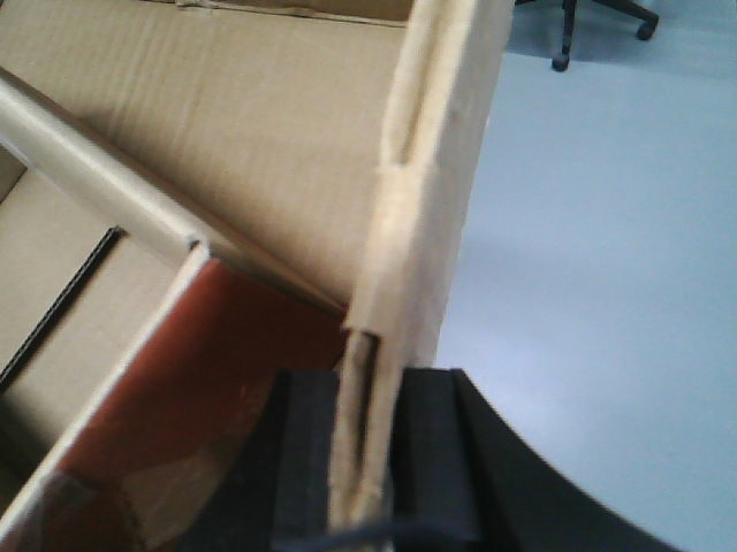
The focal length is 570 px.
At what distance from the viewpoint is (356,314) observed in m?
0.106

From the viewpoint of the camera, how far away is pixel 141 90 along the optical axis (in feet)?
1.069

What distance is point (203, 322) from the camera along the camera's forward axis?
0.179 m

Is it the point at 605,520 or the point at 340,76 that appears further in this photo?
the point at 340,76

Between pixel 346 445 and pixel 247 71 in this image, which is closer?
pixel 346 445

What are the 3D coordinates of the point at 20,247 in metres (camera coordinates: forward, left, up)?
(0.322, 0.194, 0.006)

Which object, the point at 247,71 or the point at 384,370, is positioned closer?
the point at 384,370

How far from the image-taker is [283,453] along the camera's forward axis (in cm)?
8.7

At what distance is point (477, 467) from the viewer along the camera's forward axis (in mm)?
84

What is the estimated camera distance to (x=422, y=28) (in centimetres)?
12.0

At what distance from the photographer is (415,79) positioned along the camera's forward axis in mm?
120

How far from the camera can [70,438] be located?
0.533 ft

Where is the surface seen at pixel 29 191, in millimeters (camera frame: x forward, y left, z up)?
(334, 196, 39)

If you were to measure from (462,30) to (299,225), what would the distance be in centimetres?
17.5

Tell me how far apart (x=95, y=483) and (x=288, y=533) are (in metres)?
0.133

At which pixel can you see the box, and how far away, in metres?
(230, 150), 0.304 metres

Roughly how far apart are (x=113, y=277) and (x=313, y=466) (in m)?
0.249

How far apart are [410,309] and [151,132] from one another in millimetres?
250
